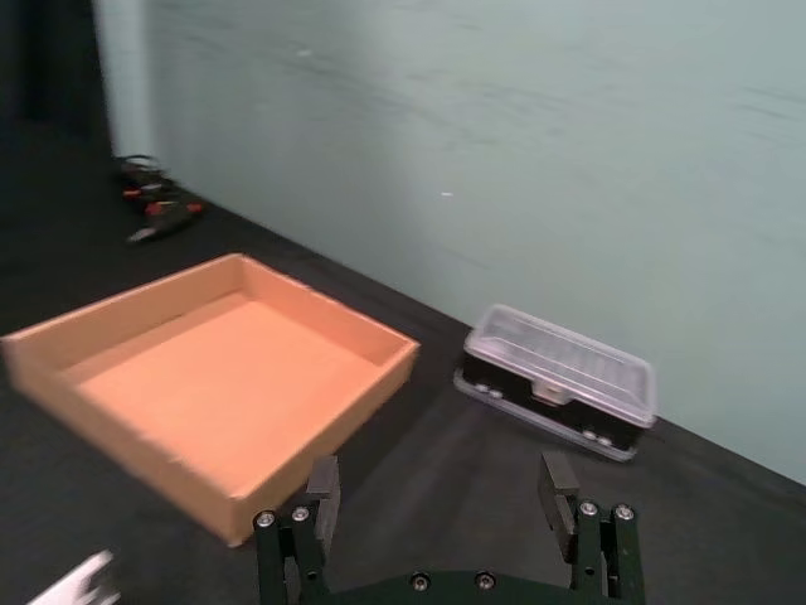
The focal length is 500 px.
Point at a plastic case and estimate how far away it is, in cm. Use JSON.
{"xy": [567, 383], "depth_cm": 39.9}
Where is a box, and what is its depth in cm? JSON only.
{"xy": [219, 374], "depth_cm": 38.3}
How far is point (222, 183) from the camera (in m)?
1.045
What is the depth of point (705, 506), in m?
0.387
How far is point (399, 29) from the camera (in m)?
0.738
